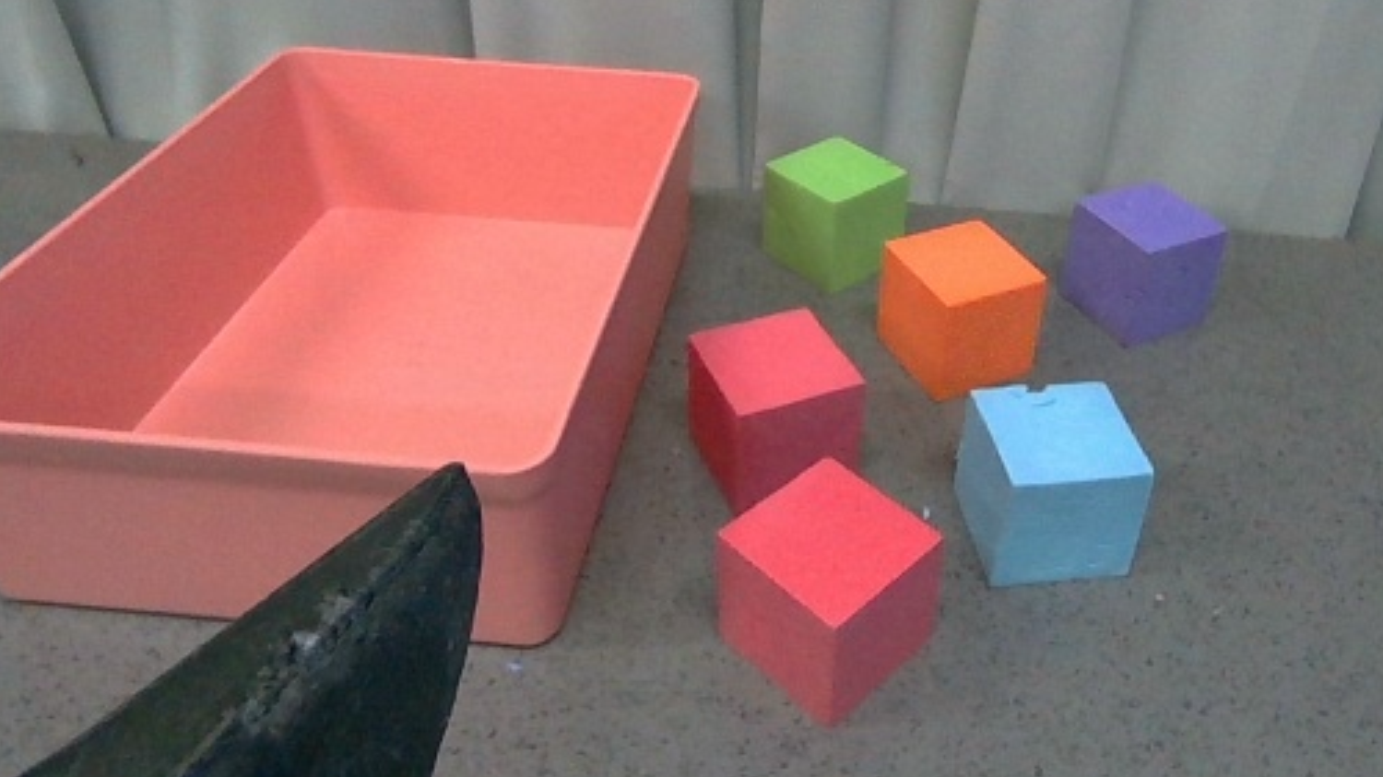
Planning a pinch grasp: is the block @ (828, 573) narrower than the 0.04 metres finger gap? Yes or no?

No.

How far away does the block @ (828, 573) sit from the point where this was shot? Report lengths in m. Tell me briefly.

The block @ (828, 573) sits 0.386 metres from the camera.

